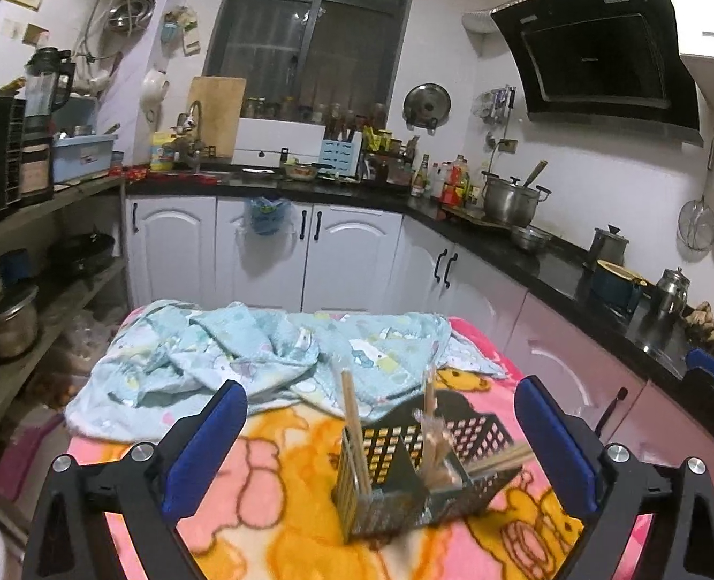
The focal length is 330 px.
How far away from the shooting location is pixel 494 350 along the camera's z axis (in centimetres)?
69.2

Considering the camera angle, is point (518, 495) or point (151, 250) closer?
point (518, 495)

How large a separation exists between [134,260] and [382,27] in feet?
6.334

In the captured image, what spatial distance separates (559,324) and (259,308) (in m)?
1.246

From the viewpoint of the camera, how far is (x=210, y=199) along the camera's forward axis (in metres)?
1.228

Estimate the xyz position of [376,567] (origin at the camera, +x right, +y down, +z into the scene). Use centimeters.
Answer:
(1.5, 28.2, 24.7)

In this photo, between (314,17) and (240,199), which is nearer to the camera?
(240,199)

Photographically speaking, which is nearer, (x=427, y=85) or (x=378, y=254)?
(x=378, y=254)

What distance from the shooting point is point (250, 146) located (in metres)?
1.665

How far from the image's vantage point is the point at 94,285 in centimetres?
92.4

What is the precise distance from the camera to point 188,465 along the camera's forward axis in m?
0.068

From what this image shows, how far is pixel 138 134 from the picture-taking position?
126.9 centimetres

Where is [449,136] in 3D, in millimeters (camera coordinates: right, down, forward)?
(575, -973, 1868)

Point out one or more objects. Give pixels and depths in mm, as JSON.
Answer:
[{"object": "dark perforated utensil holder", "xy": [419, 485], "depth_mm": 250}, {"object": "crumpled light blue cloth", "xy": [270, 356], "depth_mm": 472}, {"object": "pink cartoon blanket", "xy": [291, 559], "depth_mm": 243}]

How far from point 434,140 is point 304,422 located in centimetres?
189.9

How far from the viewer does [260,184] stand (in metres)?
1.307

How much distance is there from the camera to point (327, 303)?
156.5 cm

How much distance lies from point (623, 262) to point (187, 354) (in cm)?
131.5
